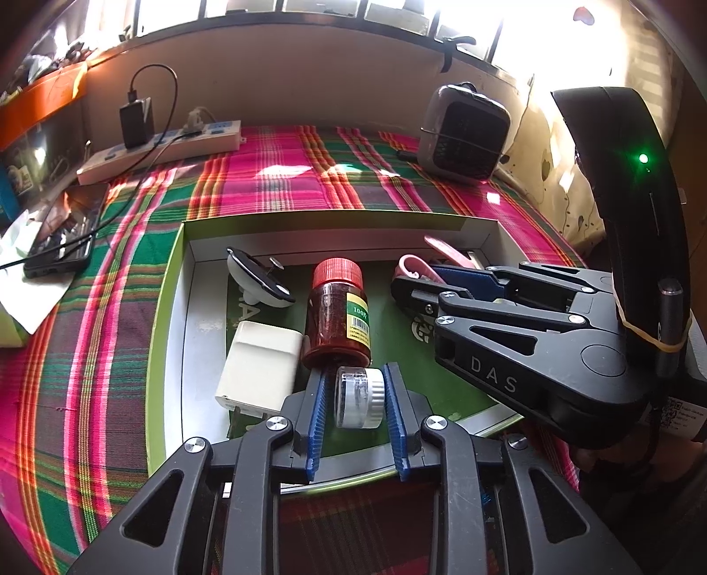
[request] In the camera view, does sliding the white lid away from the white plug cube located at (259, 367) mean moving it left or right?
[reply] right
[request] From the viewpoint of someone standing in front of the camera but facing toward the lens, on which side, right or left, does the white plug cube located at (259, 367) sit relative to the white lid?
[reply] right
